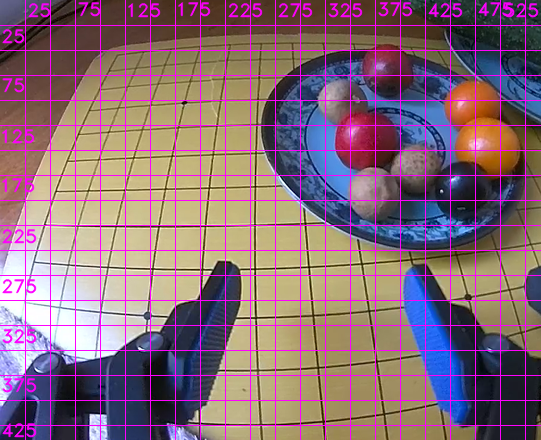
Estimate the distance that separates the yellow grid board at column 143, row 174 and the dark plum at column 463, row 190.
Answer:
approximately 161 mm
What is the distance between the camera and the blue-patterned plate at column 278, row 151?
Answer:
approximately 180 mm
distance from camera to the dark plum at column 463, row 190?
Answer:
approximately 145 mm
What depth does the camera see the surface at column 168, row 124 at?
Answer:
approximately 211 mm
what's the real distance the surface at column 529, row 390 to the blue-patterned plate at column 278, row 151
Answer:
approximately 150 mm
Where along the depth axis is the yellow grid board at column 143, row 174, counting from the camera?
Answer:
approximately 192 mm
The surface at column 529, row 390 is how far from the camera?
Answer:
approximately 55 mm
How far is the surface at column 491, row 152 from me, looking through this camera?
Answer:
approximately 152 mm
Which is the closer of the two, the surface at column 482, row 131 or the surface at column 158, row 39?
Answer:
the surface at column 482, row 131
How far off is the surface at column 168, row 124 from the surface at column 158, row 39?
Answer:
approximately 114 mm
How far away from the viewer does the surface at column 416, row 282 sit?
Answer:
approximately 102 mm
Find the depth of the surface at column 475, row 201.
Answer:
approximately 146 mm
